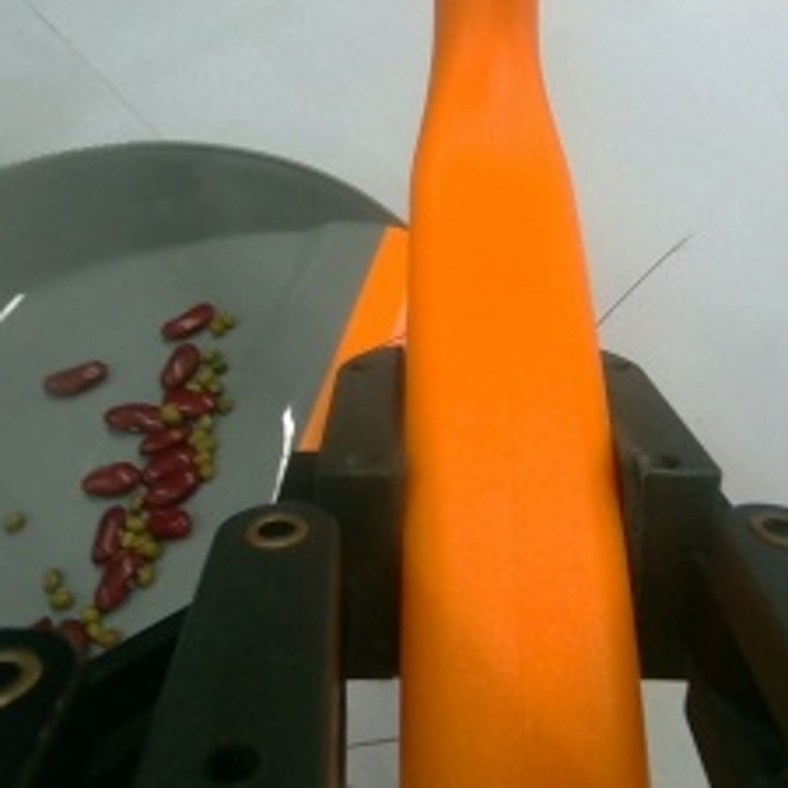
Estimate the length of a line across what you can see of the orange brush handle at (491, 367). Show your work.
Physical span ≈ 2.2 cm
Edges: (408, 367), (600, 367)
Span in the image = 600 - 408 = 192 px
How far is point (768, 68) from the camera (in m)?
0.30
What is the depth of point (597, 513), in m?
0.08
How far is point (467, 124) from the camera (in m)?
0.11
